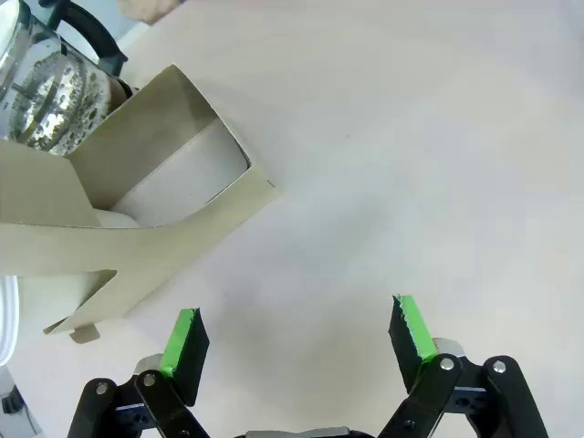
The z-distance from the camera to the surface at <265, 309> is 24 cm.
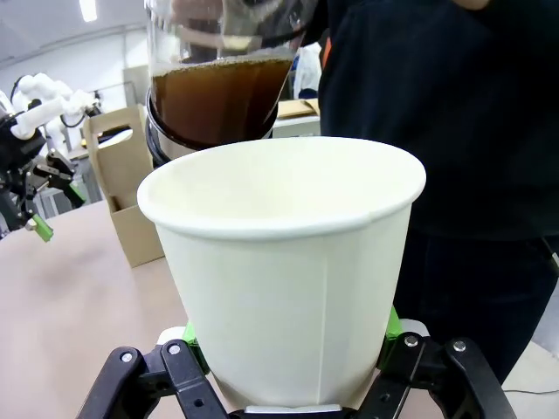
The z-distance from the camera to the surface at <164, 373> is 9 cm.
